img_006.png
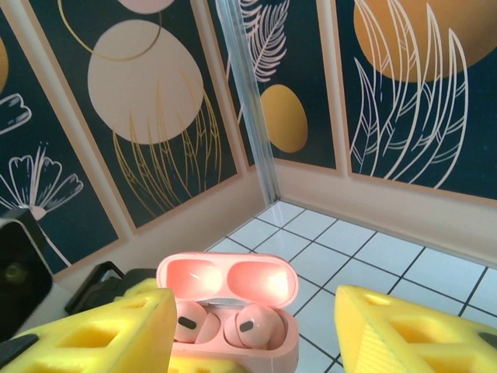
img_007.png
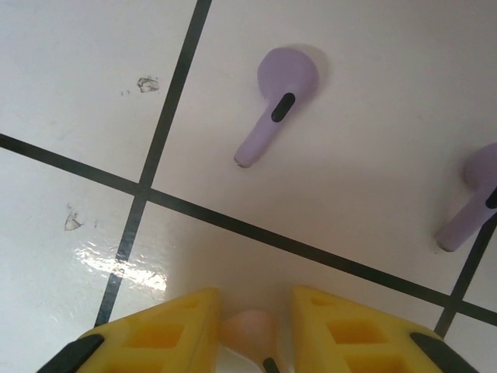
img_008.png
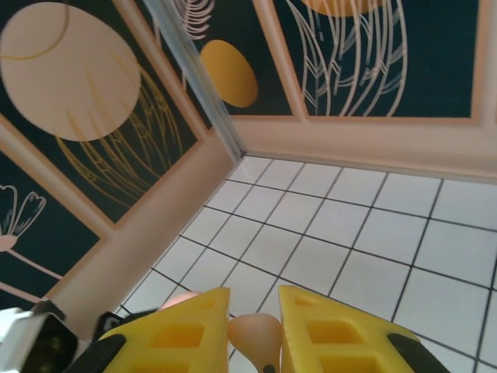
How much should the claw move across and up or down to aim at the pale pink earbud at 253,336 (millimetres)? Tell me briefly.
0 millimeters to the left and 7 millimeters down.
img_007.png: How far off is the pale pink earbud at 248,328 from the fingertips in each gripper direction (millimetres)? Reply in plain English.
Estimate: 2 millimeters to the left, 5 millimeters down and 5 millimeters back.
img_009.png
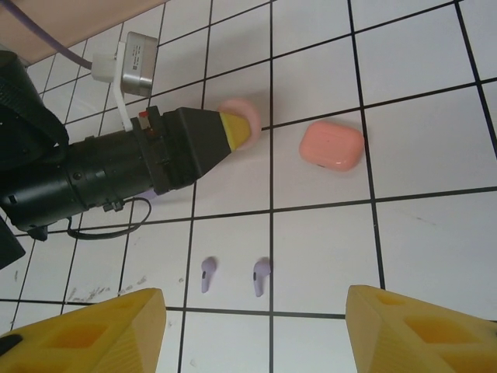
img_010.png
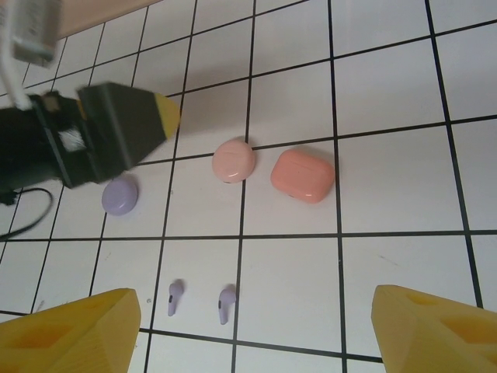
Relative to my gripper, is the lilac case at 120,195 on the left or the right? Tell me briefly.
Left.
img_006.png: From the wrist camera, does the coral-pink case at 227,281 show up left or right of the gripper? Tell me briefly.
Going by the photo, left.
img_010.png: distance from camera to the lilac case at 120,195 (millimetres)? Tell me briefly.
I'd say 383 millimeters.
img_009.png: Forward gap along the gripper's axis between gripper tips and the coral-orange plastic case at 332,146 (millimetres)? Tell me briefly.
213 millimeters in the pointing direction.
